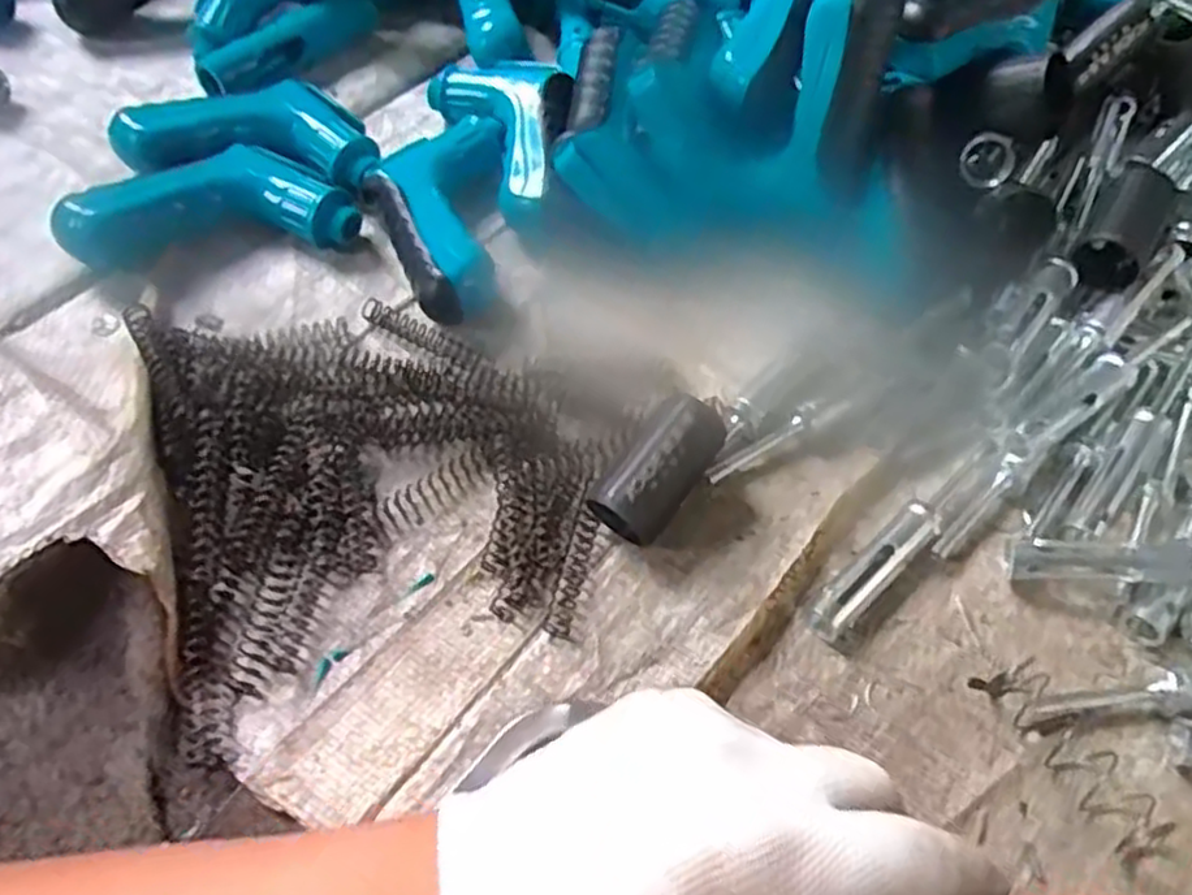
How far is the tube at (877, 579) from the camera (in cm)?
37.8
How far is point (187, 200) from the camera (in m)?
0.452
